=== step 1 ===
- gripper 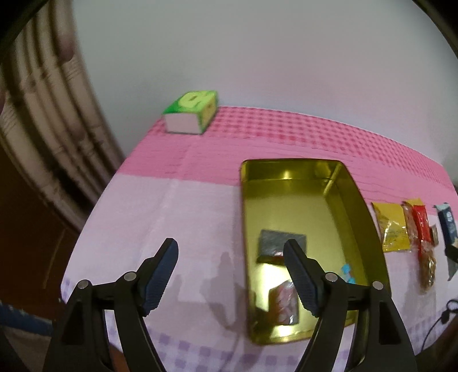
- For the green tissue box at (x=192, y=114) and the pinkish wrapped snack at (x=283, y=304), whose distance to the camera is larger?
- the green tissue box
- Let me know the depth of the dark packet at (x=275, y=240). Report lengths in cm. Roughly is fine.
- ~20 cm
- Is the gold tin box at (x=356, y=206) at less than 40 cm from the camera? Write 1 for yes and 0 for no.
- 1
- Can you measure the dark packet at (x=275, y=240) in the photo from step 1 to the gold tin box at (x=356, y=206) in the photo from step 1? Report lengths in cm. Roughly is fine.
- ~14 cm
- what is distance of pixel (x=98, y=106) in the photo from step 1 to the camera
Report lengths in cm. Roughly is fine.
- ~54 cm
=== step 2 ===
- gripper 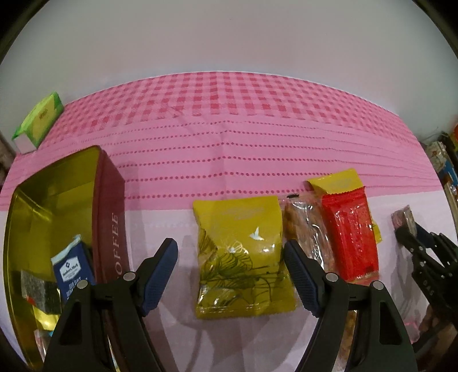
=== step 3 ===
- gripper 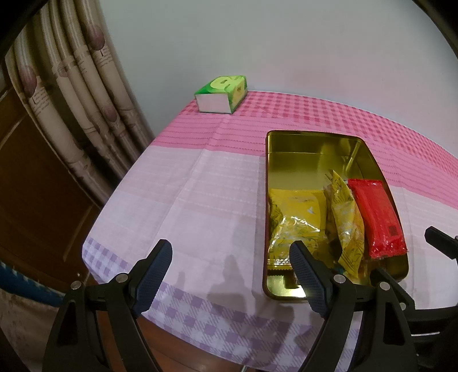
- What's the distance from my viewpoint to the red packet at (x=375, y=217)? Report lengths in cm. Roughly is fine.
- ~14 cm
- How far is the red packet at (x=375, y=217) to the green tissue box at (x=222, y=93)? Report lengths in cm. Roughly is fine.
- ~39 cm
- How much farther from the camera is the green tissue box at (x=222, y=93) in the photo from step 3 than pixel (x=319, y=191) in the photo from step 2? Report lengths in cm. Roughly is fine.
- 22 cm
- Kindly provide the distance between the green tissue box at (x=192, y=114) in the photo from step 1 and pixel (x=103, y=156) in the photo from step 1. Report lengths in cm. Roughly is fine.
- ~58 cm
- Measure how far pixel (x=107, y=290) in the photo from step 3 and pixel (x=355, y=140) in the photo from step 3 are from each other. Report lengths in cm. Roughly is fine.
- ~35 cm
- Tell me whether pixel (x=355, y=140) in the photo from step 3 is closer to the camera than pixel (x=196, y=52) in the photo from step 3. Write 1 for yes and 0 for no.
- 1
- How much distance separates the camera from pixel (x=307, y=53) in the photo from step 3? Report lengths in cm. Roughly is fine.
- ~34 cm
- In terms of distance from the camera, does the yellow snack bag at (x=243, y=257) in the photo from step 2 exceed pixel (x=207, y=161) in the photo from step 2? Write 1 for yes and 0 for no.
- 0
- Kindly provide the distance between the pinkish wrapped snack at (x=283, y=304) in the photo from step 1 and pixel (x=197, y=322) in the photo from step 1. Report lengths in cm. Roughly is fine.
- ~10 cm
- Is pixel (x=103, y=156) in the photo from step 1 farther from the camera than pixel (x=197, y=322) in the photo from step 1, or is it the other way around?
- pixel (x=103, y=156) in the photo from step 1
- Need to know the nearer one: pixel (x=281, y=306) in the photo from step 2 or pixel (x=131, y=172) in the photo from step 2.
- pixel (x=281, y=306) in the photo from step 2
